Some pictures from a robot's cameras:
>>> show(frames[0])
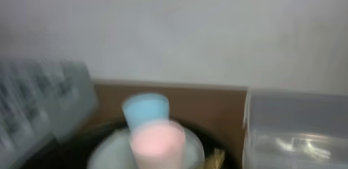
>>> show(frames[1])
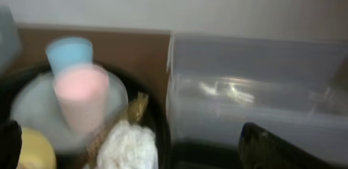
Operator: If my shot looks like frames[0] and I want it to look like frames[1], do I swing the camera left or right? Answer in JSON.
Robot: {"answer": "right"}
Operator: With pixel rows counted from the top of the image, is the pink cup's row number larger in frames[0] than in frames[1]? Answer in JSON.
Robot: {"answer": "yes"}
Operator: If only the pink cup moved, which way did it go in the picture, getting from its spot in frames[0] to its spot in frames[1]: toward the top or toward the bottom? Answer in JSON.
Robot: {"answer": "toward the top"}
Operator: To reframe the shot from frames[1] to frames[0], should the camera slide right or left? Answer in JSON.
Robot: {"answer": "left"}
